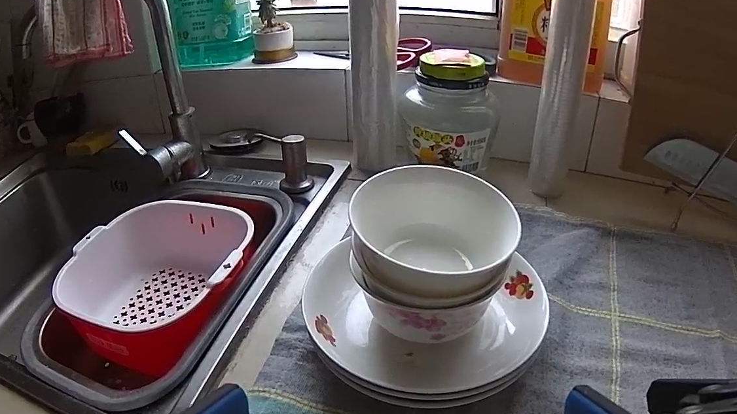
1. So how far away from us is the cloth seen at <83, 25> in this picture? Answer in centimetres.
40.1cm
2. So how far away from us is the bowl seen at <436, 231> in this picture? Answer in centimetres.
35.9cm
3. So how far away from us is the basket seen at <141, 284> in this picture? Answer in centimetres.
50.8cm
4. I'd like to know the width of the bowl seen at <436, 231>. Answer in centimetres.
11.1cm
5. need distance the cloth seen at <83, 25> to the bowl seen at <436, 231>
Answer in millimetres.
458mm
